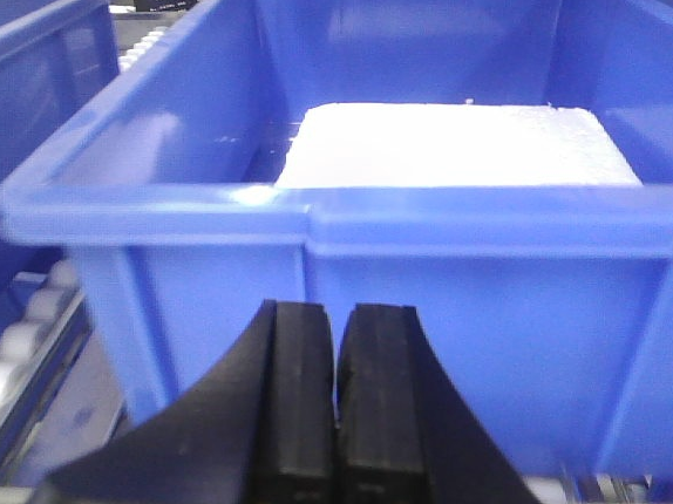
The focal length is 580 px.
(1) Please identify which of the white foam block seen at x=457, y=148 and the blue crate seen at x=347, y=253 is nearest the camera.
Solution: The blue crate.
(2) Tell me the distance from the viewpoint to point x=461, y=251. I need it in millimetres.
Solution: Somewhere near 193 mm.
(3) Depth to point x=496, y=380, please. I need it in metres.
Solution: Its depth is about 0.258 m.
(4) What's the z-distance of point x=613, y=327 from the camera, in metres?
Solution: Looks like 0.236 m.
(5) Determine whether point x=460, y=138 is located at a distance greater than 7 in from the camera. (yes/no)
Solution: Yes.
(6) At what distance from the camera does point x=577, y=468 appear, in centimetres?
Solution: It's 28.9 cm away.
